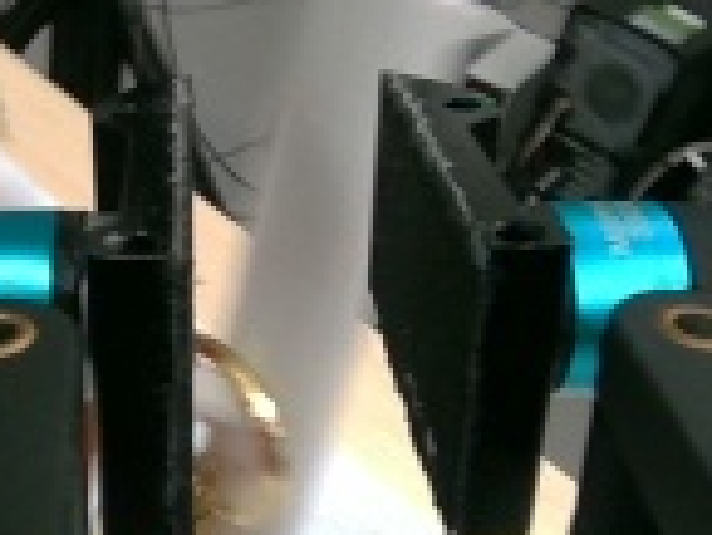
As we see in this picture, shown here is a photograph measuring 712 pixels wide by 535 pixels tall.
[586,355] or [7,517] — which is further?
[586,355]

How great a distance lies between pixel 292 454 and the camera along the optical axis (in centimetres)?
16.4

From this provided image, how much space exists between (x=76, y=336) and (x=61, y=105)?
50.9cm

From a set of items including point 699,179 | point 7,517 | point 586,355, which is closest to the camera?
point 7,517

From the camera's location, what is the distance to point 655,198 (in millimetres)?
1635

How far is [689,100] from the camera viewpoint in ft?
4.960

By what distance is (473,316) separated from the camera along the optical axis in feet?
0.296

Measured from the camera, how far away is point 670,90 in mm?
1441

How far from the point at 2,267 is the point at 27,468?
0.089 ft

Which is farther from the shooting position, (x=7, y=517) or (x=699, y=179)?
(x=699, y=179)

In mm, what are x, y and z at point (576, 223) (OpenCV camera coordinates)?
(18, -4, 94)

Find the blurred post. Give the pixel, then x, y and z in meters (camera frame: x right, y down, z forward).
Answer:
[316,179], at (-0.005, -0.011, 0.128)

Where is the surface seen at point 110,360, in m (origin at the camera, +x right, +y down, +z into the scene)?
(-0.020, 0.007, 0.084)

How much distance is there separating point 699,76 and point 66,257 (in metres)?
1.489

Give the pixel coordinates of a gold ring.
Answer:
(243, 439)

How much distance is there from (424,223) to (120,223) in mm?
30

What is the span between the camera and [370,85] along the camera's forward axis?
0.367ft

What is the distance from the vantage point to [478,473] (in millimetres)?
96

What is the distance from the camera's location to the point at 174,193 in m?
0.091
